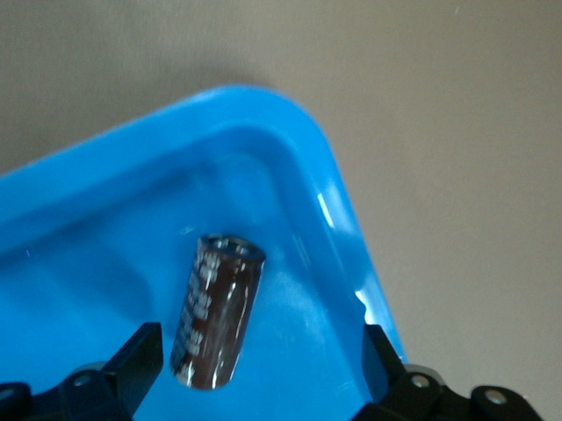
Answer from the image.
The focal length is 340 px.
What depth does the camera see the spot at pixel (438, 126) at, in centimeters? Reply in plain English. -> That's 16.5 centimetres.
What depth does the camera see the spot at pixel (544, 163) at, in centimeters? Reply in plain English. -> That's 18.0 centimetres.
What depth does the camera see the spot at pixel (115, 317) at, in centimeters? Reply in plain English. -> That's 15.7 centimetres.
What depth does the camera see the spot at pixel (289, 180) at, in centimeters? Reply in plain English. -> That's 14.2 centimetres.
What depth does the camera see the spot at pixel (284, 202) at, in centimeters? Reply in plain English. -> That's 15.6 centimetres.
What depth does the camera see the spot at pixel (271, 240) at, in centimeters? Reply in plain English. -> That's 16.2 centimetres.
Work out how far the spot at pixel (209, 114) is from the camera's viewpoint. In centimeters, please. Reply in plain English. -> 11.6 centimetres or so.
